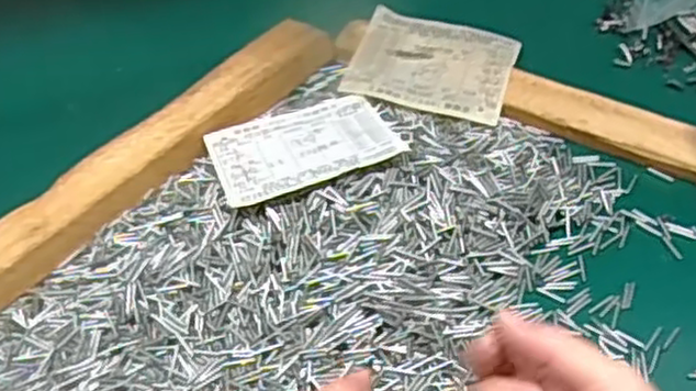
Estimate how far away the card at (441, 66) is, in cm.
54.9
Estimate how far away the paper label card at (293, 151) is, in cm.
49.4
